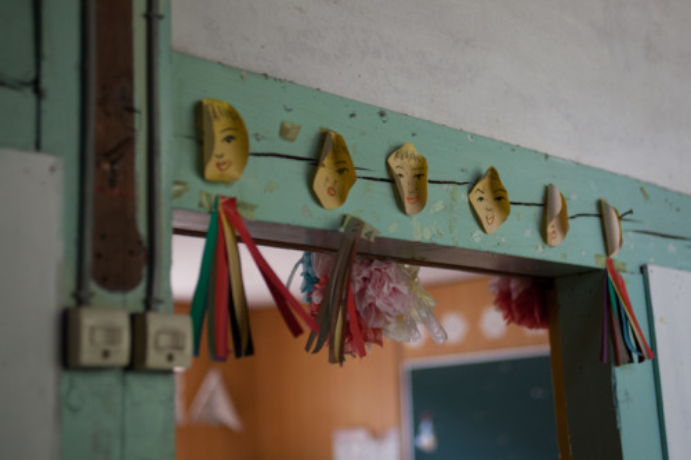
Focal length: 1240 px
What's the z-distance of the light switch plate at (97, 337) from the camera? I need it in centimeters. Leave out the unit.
149
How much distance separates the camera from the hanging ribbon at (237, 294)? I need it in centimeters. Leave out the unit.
170
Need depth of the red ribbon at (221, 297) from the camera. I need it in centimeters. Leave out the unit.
168
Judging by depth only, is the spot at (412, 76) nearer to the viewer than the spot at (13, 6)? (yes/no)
No.
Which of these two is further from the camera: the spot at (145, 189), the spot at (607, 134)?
spot at (607, 134)
